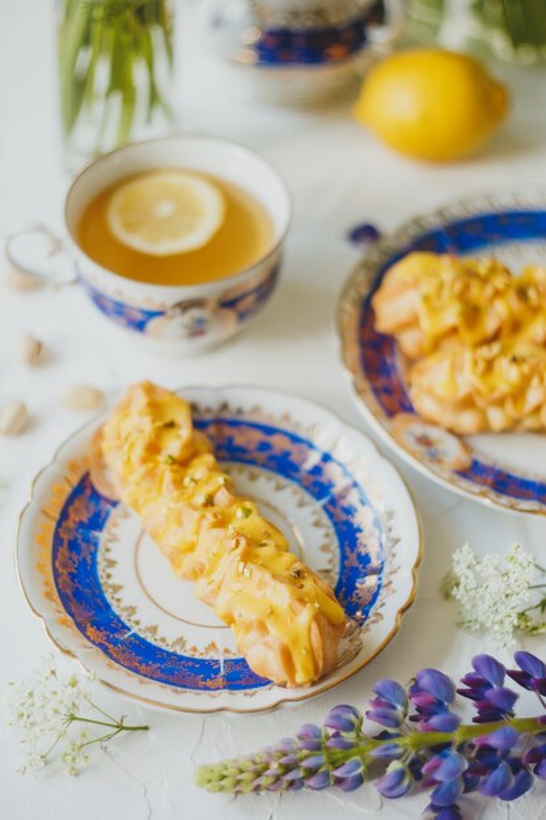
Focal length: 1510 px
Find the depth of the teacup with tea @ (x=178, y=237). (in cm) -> 65.1 centimetres
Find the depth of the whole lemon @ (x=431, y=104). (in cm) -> 71.5 centimetres
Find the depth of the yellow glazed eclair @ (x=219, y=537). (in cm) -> 55.4 centimetres
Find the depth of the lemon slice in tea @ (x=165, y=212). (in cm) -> 66.0 centimetres
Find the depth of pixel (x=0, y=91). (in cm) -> 78.2 centimetres
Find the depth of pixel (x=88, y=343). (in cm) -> 66.4 centimetres
